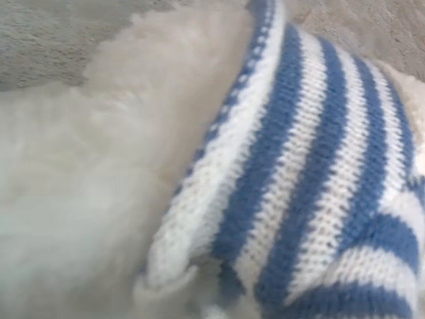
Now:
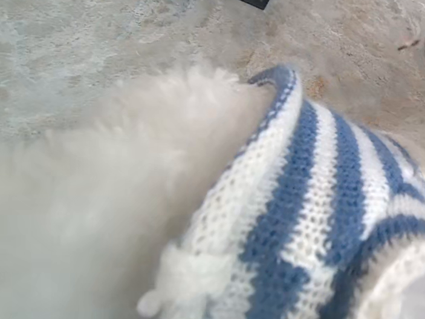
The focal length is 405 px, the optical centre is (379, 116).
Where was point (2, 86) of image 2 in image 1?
out of view
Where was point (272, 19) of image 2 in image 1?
out of view
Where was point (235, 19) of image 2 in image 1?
out of view
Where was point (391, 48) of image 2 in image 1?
out of view
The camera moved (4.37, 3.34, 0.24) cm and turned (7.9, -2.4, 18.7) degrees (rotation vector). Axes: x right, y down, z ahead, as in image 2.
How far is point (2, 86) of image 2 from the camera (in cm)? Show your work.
Match in image 1: out of view, so can't triangulate
Depth by eye ≈ 22.8 cm
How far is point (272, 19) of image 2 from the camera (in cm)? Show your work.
Match in image 1: out of view, so can't triangulate
Depth by eye ≈ 34.7 cm
